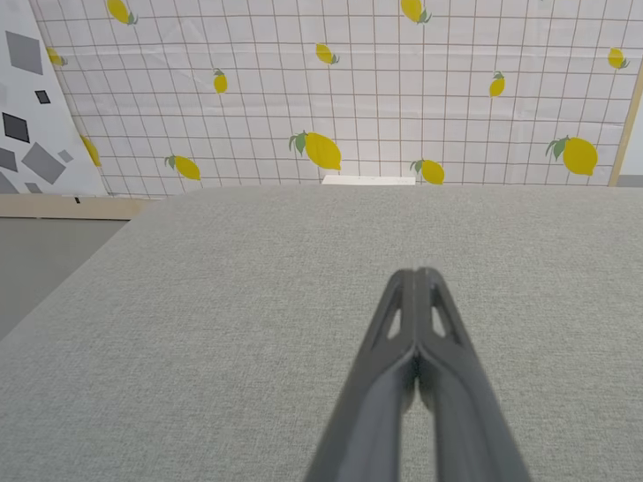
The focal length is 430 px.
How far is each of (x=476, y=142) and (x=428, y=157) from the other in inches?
4.36

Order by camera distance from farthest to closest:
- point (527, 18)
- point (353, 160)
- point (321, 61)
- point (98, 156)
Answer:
point (98, 156) > point (353, 160) > point (321, 61) > point (527, 18)

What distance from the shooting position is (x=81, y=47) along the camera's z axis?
983mm

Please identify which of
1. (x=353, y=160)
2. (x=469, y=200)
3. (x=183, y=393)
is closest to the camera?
(x=183, y=393)

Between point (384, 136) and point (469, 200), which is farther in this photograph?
point (384, 136)

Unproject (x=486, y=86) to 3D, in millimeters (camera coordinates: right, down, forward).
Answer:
(338, -320, 843)

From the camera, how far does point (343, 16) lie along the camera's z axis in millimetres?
838

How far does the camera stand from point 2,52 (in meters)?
1.026

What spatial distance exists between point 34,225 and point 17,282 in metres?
0.259

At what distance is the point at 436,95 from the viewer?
34.48 inches

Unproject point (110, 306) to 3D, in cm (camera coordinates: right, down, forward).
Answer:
(-16.4, 5.2, 37.0)

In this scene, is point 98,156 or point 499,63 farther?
point 98,156

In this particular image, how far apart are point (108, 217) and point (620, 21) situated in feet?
4.192

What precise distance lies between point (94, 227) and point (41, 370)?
101.2 cm

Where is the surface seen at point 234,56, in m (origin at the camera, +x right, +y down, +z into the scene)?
(-0.172, -0.379, 0.925)

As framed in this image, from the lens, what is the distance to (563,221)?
0.377m

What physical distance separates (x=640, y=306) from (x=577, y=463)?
0.457ft

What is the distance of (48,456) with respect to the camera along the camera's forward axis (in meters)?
0.261

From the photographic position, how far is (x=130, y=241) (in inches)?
18.42

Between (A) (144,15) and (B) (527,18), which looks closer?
(B) (527,18)

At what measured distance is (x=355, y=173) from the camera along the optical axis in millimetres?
1014

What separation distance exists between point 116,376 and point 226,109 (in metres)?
0.791

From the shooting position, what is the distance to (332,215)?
437mm
